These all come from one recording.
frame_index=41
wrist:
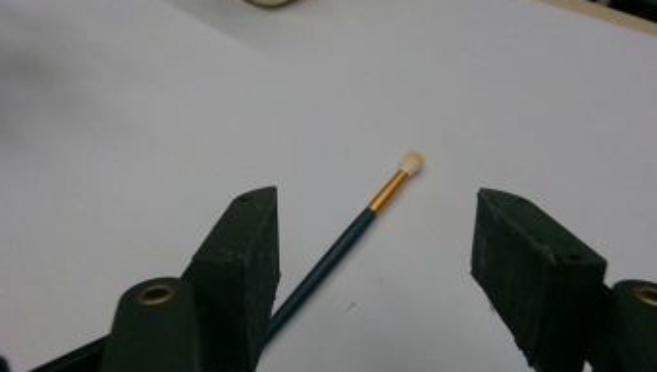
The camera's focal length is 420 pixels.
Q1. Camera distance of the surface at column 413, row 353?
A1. Approx. 0.173m

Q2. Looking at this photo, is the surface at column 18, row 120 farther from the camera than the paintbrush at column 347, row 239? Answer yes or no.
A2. Yes

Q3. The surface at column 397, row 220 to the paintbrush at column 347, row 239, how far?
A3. Approx. 0.033m

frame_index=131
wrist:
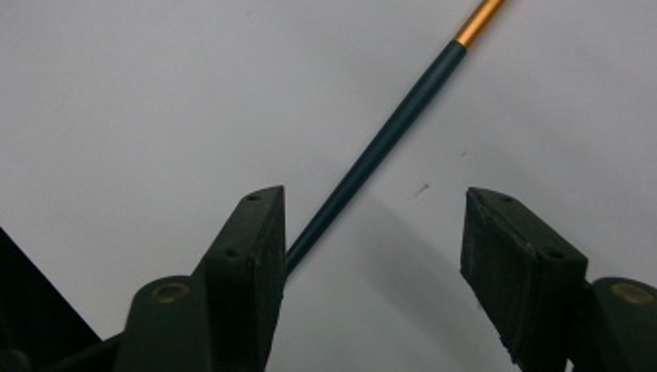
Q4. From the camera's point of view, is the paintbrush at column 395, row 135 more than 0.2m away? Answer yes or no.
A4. No

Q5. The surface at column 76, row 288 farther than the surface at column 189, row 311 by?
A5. Approx. 0.093m

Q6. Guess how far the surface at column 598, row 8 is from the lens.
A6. Approx. 0.144m

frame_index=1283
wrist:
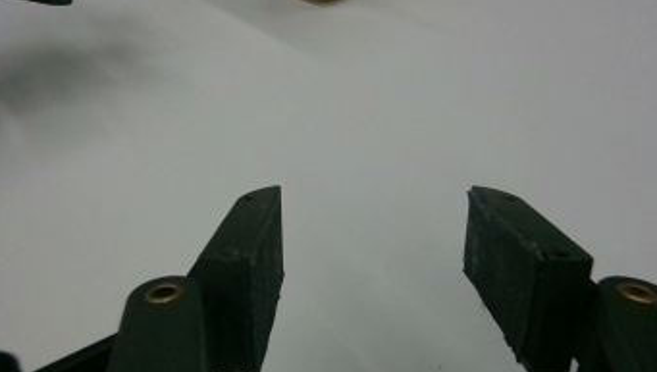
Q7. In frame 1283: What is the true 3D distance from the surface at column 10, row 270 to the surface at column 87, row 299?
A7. Approx. 0.049m

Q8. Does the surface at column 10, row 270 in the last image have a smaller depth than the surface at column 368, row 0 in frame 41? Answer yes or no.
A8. Yes

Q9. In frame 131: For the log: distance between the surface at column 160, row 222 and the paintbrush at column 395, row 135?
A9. Approx. 0.091m

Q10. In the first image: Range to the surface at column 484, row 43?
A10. Approx. 0.352m

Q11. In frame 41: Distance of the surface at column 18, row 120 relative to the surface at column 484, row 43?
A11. Approx. 0.346m

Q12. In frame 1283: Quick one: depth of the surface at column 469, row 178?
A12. Approx. 0.198m

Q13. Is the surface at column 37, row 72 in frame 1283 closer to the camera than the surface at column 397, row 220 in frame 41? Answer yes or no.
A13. No

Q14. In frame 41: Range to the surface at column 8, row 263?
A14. Approx. 0.196m

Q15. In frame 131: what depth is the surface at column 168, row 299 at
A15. Approx. 0.067m

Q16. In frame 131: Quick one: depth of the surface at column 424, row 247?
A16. Approx. 0.141m

